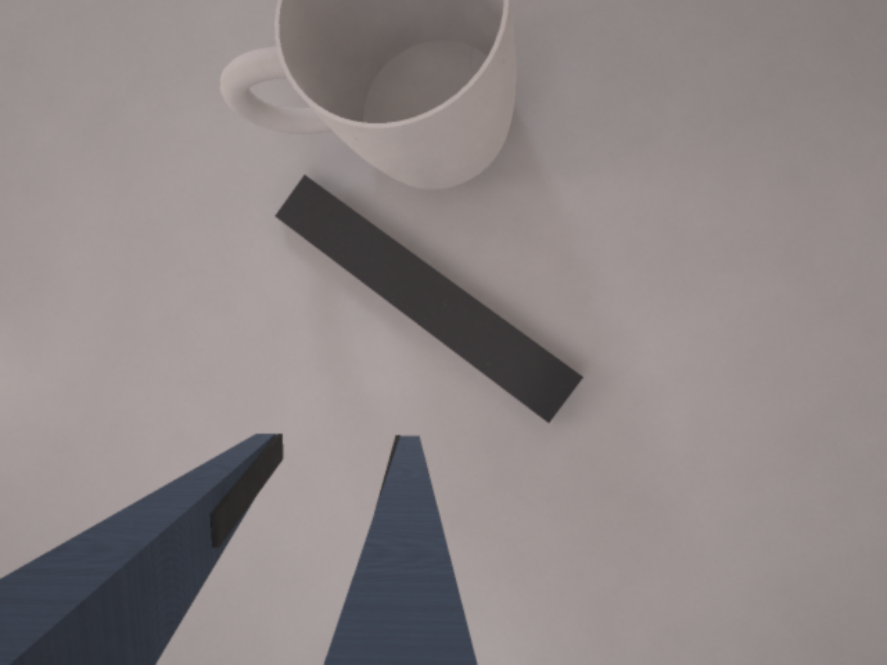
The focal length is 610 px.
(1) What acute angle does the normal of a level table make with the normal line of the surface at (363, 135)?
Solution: approx. 90 degrees
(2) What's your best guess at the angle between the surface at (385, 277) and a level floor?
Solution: approx. 0 degrees
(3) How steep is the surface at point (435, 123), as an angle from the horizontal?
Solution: approx. 90 degrees
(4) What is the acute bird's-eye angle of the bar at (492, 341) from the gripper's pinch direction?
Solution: approx. 36 degrees
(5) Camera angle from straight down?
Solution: approx. 12 degrees
